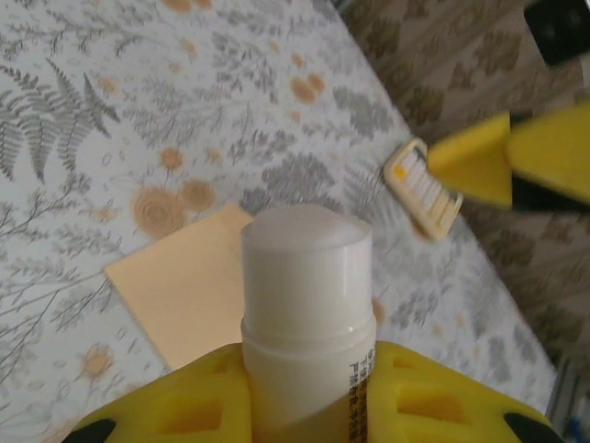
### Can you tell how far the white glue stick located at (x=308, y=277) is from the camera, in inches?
3 inches

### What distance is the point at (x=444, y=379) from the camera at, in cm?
7 centimeters

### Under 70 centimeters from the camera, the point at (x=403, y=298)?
yes

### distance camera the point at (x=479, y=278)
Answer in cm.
63 centimeters

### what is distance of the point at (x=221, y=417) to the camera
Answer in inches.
3 inches

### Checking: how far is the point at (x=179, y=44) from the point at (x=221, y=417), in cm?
44 centimeters

